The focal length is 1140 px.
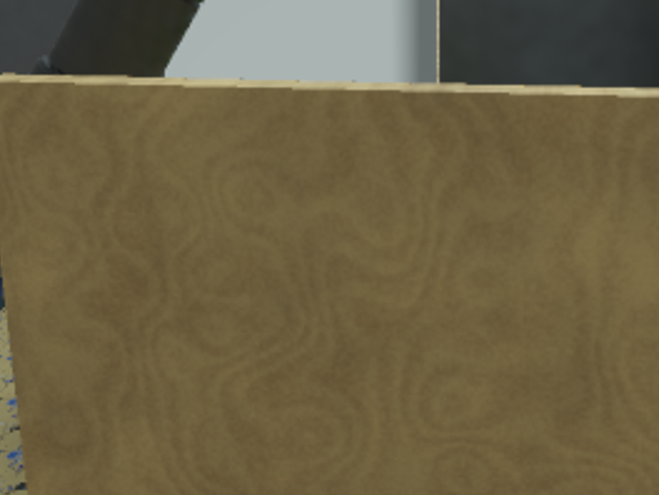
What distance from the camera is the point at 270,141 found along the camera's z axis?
43.9cm

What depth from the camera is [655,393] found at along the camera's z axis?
17.10 inches

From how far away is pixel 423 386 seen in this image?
1.489 feet

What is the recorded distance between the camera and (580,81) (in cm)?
119.5

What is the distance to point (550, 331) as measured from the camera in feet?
1.431

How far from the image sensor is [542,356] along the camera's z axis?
440 mm

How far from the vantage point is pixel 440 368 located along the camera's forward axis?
1.477ft

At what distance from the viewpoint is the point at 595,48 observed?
3.909 ft

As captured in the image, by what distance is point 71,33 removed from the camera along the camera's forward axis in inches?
26.61
